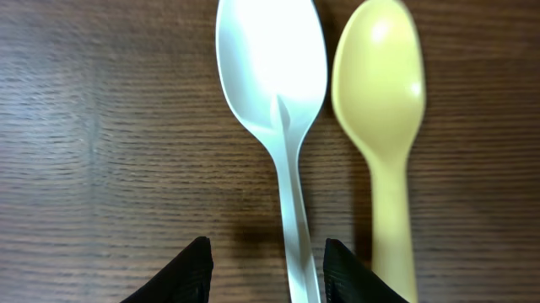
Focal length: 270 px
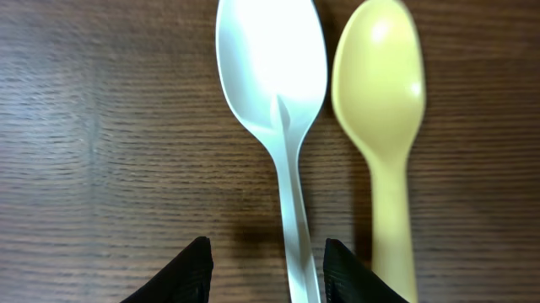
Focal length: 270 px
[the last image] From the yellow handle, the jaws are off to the left as seen in the photo.
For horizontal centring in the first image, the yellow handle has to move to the left.
